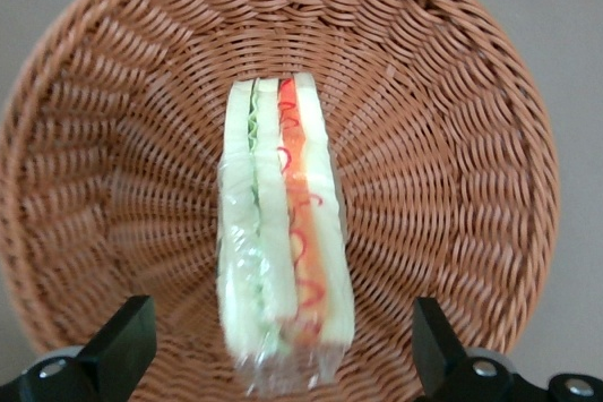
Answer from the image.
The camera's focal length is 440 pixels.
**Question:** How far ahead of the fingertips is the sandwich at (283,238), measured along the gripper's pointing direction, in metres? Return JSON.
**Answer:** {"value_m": 0.014}

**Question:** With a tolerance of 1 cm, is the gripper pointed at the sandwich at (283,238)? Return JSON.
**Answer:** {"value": false}

